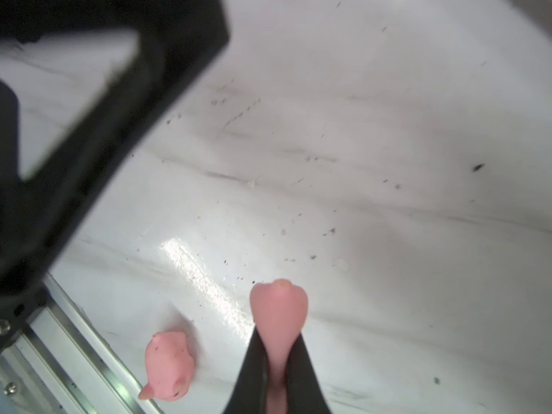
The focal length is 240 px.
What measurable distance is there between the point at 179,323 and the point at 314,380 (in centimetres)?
16.9

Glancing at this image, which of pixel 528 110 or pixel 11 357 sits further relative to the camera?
pixel 11 357

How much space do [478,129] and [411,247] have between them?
10.3cm

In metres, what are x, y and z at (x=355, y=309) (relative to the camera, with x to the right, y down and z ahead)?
(0.062, 0.074, 0.194)

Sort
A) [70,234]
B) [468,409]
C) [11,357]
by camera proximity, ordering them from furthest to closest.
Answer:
[11,357] > [468,409] > [70,234]

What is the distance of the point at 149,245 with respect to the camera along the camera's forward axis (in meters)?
0.21

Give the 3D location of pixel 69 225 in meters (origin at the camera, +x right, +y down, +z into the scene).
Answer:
(-0.049, 0.004, 0.057)

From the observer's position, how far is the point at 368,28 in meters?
0.20

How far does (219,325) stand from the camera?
20.1 centimetres

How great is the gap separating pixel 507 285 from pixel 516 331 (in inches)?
1.21

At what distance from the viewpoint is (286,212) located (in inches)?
7.89

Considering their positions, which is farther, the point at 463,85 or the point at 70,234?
the point at 463,85

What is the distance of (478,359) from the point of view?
0.19 meters

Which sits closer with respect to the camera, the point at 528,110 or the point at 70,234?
the point at 70,234

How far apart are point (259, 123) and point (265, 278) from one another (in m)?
0.12

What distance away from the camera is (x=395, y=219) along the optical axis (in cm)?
19.4

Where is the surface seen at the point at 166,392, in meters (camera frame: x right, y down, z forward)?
(-0.076, 0.121, 0.176)

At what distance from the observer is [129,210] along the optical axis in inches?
8.26

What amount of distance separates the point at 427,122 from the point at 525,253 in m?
0.12

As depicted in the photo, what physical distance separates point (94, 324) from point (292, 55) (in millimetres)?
273

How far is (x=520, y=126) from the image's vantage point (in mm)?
190

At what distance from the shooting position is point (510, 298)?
186 mm

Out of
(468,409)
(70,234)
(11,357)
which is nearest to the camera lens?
(70,234)
